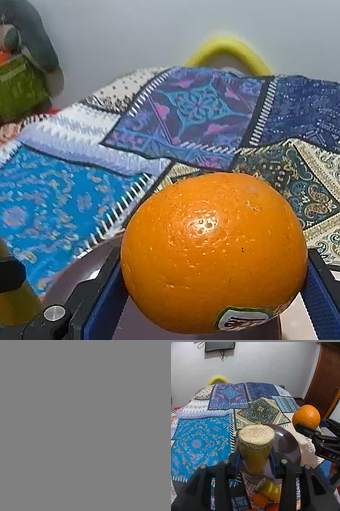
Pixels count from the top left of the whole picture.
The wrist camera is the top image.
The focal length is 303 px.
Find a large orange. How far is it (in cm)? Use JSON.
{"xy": [214, 252], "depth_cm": 8.5}
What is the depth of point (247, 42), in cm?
114.4
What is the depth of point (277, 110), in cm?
47.2
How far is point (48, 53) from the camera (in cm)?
125.6
